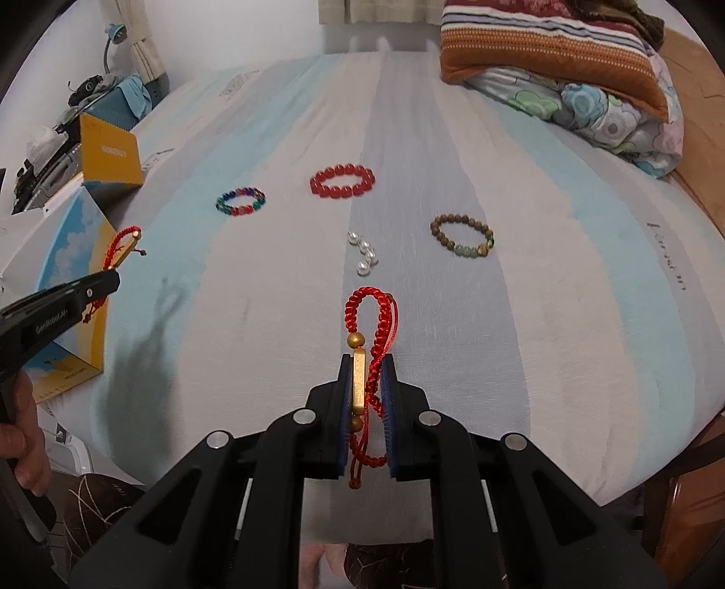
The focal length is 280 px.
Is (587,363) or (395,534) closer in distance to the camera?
(395,534)

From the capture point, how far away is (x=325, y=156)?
378 mm

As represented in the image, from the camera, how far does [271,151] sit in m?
0.401

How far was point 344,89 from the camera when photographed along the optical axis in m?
0.593

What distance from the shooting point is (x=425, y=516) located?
14.7 centimetres

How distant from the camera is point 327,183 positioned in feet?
1.094

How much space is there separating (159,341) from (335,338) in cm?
18.2

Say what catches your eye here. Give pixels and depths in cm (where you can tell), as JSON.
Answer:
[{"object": "brown wooden bead bracelet", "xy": [462, 236]}, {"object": "short pearl strand", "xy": [369, 260]}, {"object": "gold bar", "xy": [360, 381], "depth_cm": 11.0}]

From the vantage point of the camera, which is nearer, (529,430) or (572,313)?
(529,430)

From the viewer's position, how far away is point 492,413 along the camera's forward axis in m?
0.183

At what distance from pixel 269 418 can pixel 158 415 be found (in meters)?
0.115

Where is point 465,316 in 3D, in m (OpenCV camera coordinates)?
(0.081, 0.017, 0.227)

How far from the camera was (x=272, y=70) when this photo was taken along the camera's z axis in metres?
0.753

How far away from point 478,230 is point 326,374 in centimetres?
21.2

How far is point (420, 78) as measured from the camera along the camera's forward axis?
644 mm

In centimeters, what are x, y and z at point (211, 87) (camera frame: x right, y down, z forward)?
(-61.9, -81.8, 73.5)

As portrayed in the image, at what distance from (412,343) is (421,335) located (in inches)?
0.43

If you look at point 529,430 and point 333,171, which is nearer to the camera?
point 529,430
